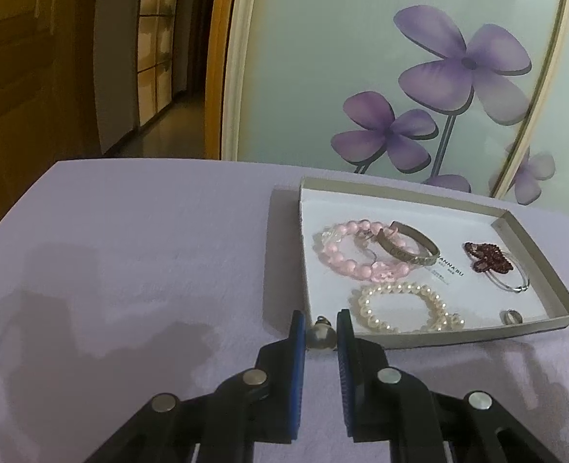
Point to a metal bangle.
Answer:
[412,246]

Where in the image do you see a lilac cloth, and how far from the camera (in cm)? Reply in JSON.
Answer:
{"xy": [129, 270], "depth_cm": 22.8}

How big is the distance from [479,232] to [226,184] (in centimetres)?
32.2

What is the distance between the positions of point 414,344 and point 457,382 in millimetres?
47

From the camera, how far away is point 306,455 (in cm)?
13.2

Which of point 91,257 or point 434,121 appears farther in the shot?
point 434,121

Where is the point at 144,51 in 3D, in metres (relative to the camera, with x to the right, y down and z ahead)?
(-1.272, -1.565, 2.047)

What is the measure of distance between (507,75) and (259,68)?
64.2cm

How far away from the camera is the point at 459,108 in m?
0.63

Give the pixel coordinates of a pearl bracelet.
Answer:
[400,306]

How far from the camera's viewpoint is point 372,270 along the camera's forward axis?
24.5 cm

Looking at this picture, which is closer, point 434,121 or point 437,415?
point 437,415

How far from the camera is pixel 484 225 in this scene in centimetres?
33.7

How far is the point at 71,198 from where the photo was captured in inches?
11.83

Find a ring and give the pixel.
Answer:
(512, 316)

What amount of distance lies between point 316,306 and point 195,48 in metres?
3.80

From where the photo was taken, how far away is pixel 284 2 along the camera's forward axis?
0.49 metres

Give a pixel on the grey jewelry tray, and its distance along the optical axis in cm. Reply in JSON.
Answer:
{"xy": [536, 254], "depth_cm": 26.9}

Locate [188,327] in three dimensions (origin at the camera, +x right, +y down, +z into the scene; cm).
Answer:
(-6.9, 6.6, 19.5)

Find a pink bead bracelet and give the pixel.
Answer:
(356,256)

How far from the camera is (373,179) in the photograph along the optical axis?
0.40 meters

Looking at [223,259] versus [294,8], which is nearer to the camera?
[223,259]

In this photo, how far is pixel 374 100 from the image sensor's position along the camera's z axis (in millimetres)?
636
